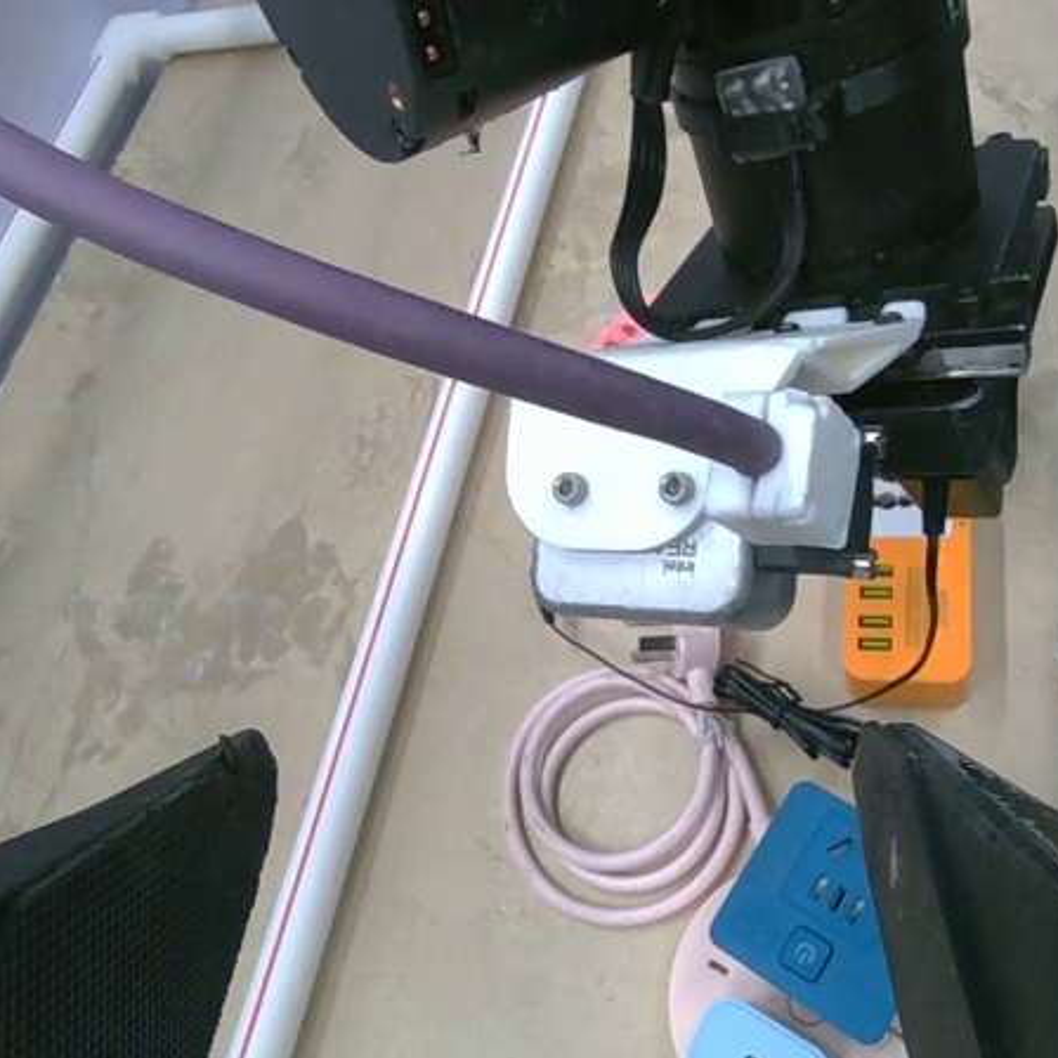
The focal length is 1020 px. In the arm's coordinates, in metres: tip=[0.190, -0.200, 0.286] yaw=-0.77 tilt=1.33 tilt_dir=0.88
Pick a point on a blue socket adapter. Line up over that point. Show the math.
Blue socket adapter: at (797, 931)
Spot straight below the gripper: (791, 925)
Offset right in the picture ≈ 0.002 m
Offset up in the picture ≈ -0.002 m
Picture right, in the arm's axes = (cos(yaw), sin(yaw)) = (cos(-0.77), sin(-0.77)) = (0.718, -0.696)
Picture up, in the arm's axes = (-sin(yaw), cos(yaw)) = (0.696, 0.718)
Move = offset right * picture right + offset up * picture up = 0.002 * (0.718, -0.696) + (-0.002) * (0.696, 0.718) = (0.000, -0.003) m
Target = tip + move = (0.190, -0.200) + (0.000, -0.003) = (0.190, -0.203) m
Distance to move = sqrt(0.000^2 + (-0.003)^2) = 0.003 m
Lined up before the move (within 0.02 m)? 0.003 < 0.02, so yes
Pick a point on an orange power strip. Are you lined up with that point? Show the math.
Orange power strip: at (886, 615)
Spot straight below the gripper: (791, 925)
Offset right in the picture ≈ 0.037 m
Offset up in the picture ≈ 0.123 m
Picture right, in the arm's axes = (cos(yaw), sin(yaw)) = (cos(-0.77), sin(-0.77)) = (0.718, -0.696)
Picture up, in the arm's axes = (-sin(yaw), cos(yaw)) = (0.696, 0.718)
Move = offset right * picture right + offset up * picture up = 0.037 * (0.718, -0.696) + 0.123 * (0.696, 0.718) = (0.112, 0.063) m
Target = tip + move = (0.190, -0.200) + (0.112, 0.063) = (0.302, -0.137) m
Distance to move = sqrt(0.112^2 + 0.063^2) = 0.129 m
Lined up (within 0.02 m)? 0.129 >= 0.02, so no
